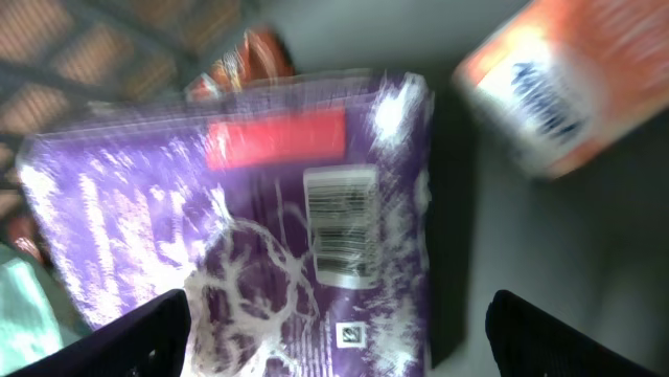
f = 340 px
To reach the orange packet seen at [562, 80], which way would the purple packet seen at [245, 199] need to slide across the image, right or left?
right
Up or down in the image: which way must the orange packet seen at [562, 80] move to reach the purple packet seen at [245, 199]?
down
